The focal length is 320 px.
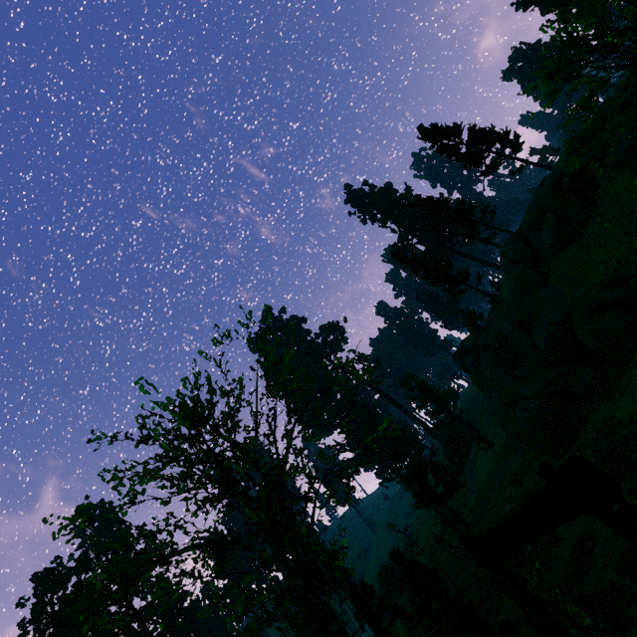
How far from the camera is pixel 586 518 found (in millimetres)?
13695

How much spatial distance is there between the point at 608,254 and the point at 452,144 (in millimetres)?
20803

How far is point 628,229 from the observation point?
890 inches

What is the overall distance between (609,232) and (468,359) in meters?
20.7

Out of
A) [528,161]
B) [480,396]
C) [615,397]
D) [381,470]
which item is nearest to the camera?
[615,397]

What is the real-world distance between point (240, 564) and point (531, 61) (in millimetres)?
104458

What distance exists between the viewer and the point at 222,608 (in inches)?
473

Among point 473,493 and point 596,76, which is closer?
point 596,76

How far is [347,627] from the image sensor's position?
9.81 m

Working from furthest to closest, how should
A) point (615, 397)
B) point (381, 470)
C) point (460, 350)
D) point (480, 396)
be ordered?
point (381, 470) > point (480, 396) > point (460, 350) > point (615, 397)

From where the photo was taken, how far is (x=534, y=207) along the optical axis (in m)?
29.6

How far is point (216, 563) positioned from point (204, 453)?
365 cm

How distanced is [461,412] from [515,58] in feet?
270

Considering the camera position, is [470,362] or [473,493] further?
[473,493]

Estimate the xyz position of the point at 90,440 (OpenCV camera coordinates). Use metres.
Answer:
(-8.10, 4.32, 11.30)

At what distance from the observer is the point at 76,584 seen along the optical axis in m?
54.1

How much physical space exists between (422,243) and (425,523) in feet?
187

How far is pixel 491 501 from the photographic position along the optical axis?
33.3m

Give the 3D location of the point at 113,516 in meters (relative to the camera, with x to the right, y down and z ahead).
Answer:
(-6.70, 6.47, 10.43)

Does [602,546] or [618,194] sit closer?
[602,546]

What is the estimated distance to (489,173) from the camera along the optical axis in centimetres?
3647

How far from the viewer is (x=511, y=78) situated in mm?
76688

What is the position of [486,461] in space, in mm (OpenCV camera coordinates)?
(22708, 19339, 43125)
